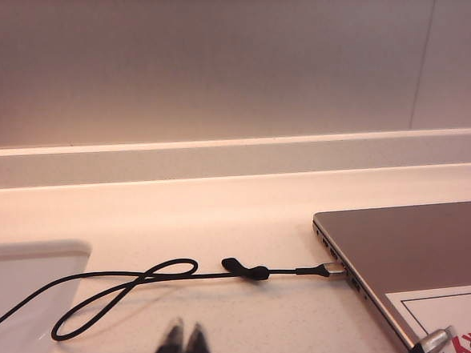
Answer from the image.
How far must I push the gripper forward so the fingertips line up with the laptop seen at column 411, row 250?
Looks like 18.8 centimetres.
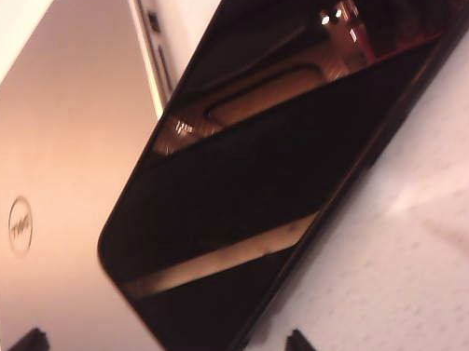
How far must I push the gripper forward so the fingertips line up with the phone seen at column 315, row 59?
Looks like 8.1 centimetres.
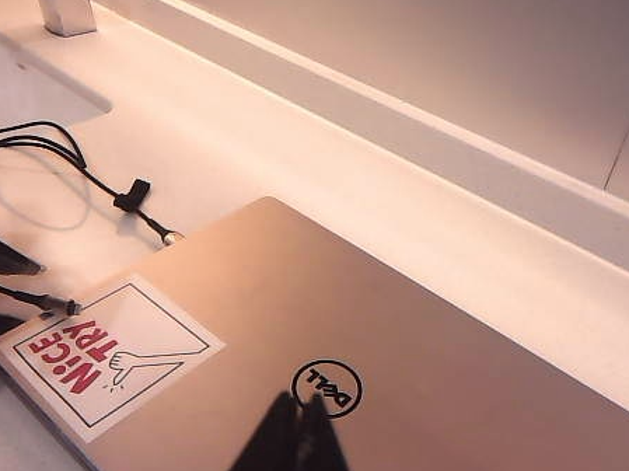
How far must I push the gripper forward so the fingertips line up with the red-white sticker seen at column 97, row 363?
Looks like 18.5 centimetres.
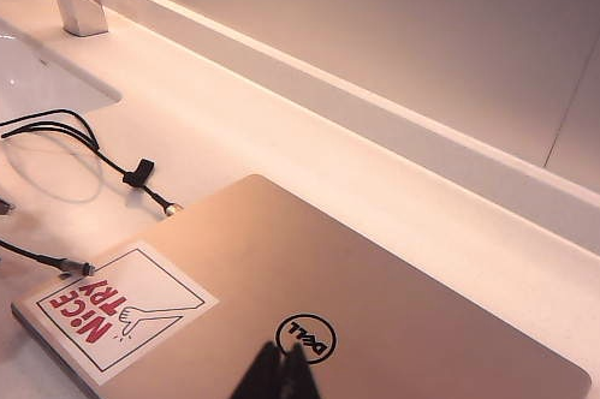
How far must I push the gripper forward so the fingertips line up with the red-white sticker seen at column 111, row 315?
Looks like 18.7 centimetres.
